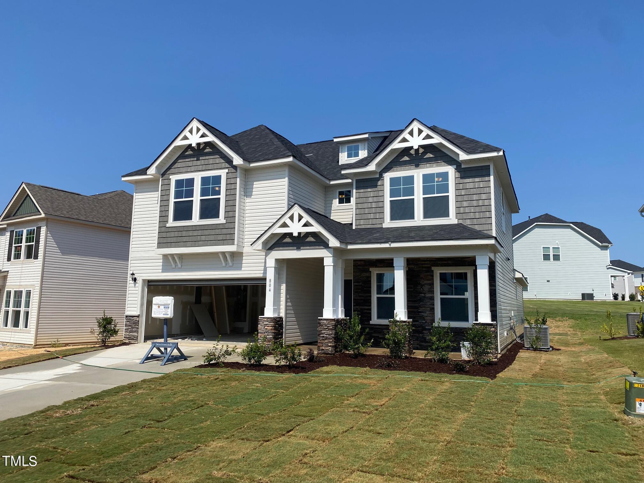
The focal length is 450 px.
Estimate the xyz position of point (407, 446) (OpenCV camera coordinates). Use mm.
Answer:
(1131, 2707, 5977)

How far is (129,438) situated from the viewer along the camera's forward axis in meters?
6.50

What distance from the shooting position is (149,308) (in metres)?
18.8

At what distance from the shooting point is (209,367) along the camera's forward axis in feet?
38.4

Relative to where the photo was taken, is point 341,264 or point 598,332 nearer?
point 341,264

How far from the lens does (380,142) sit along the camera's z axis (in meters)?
19.9

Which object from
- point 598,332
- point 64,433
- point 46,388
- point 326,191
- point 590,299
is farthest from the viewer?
point 590,299

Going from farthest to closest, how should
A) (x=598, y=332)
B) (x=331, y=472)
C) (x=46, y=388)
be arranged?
(x=598, y=332), (x=46, y=388), (x=331, y=472)

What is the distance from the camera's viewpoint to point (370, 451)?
580 cm

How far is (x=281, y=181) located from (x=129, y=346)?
335 inches

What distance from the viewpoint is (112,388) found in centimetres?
975

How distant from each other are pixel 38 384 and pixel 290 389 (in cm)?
625

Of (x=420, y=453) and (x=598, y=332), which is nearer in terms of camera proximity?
(x=420, y=453)

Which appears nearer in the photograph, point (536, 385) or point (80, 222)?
point (536, 385)

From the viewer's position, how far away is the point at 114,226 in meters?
22.9

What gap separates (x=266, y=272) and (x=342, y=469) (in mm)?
10906

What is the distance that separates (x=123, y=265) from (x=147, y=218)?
610 centimetres

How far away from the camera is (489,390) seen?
9.01 meters

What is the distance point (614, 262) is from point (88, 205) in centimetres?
6008

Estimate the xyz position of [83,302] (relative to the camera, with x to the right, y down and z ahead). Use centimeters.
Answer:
(-1150, 291, 2175)

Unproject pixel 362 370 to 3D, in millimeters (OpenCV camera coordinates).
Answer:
(994, 3164, 11117)

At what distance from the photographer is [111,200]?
25.1 meters

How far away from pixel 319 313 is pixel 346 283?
74.0 inches
